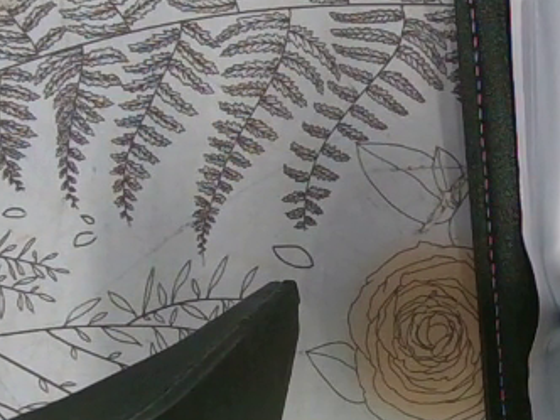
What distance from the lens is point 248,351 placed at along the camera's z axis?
119 mm

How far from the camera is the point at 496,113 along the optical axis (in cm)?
14.8

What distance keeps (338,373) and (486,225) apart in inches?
1.76

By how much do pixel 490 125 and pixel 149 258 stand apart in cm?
7.9

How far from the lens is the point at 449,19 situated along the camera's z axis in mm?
156

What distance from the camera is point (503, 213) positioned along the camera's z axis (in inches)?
5.74

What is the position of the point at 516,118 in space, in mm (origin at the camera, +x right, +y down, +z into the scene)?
(49, -19, 145)

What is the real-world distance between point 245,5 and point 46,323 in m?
0.082

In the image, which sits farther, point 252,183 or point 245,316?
point 252,183

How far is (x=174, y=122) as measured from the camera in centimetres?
16.9

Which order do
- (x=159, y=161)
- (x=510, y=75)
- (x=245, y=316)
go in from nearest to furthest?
(x=245, y=316), (x=510, y=75), (x=159, y=161)

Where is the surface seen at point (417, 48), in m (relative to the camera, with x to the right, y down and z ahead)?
(0.030, -0.036, 0.157)

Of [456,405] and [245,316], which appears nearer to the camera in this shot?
[245,316]

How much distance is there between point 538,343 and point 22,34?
0.133 meters

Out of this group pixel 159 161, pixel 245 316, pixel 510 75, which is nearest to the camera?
pixel 245 316

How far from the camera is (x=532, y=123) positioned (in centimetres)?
14.3

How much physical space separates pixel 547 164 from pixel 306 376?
0.223ft

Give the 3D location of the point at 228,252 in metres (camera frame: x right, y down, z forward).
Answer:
(-0.010, 0.009, 0.164)

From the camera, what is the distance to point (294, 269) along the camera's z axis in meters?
0.160

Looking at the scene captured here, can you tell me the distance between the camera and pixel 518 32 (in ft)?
0.475

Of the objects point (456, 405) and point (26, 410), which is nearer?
point (456, 405)

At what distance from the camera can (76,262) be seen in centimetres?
17.2
